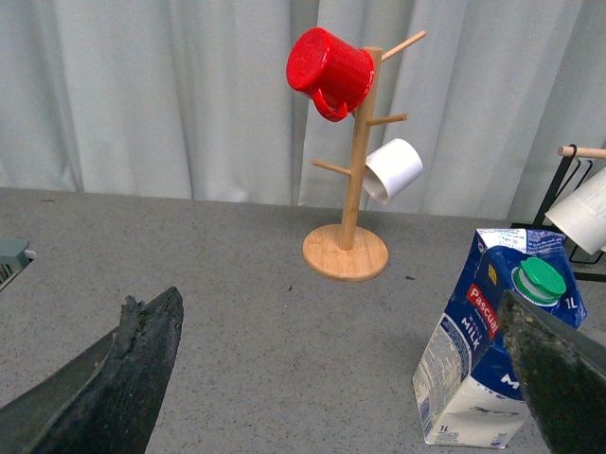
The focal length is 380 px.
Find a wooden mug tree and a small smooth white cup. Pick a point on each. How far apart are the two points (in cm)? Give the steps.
Wooden mug tree: pixel (344, 251), depth ≈ 56.9 cm
Small smooth white cup: pixel (394, 165), depth ≈ 49.5 cm
Difference in the image plane ≈ 12.9 cm
Depth difference = 56.9 − 49.5 = 7.4 cm
Straight-line distance = √(difference in the image plane² + depth difference²) = √(12.9² + 7.4²) = 14.9 cm
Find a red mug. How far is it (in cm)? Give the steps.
Pixel: (333, 71)
Opposite edges: (290, 55), (365, 95)
Size in the image = √((365 − 290)² + (95 − 55)²) = 85 px
Actual size ≈ 9.1 cm
Distance = focal length × actual size / size in the image = 380 × 9.1 / 85 = 40.7 cm
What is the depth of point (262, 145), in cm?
63.4
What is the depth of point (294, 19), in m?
0.54
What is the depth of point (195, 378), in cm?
39.1
